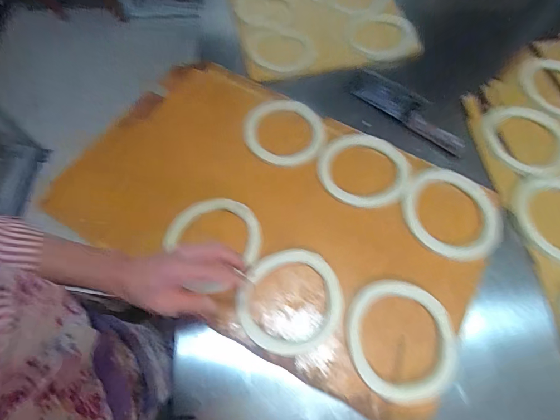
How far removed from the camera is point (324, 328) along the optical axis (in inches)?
18.18

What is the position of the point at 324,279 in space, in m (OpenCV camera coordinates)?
(0.068, 0.106, 0.484)

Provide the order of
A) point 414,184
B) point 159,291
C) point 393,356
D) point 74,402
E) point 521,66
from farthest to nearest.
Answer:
point 521,66 → point 414,184 → point 393,356 → point 159,291 → point 74,402

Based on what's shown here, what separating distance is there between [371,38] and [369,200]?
1.727 ft

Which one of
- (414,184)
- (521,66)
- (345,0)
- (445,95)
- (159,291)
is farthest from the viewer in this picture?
(445,95)

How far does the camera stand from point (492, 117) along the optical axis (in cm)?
63.3

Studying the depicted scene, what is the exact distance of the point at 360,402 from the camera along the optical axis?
429mm

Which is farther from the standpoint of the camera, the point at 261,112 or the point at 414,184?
the point at 261,112

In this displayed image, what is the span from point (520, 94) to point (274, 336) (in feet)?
2.484

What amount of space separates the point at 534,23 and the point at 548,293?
1.068m

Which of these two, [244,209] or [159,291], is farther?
[244,209]

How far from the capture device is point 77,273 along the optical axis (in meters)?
0.331

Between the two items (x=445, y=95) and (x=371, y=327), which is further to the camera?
(x=445, y=95)

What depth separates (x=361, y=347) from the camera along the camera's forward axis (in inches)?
18.18

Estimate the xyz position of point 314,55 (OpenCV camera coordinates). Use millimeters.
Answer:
(82, -368, 754)

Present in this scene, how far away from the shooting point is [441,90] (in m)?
1.278

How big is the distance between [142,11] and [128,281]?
228.2 cm

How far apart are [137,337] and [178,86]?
553mm

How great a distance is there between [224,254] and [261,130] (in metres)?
0.315

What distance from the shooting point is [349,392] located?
432 mm

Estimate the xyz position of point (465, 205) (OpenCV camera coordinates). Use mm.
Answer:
(319, -8, 544)

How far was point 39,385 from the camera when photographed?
0.194 m

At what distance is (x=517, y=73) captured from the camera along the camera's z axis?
722mm
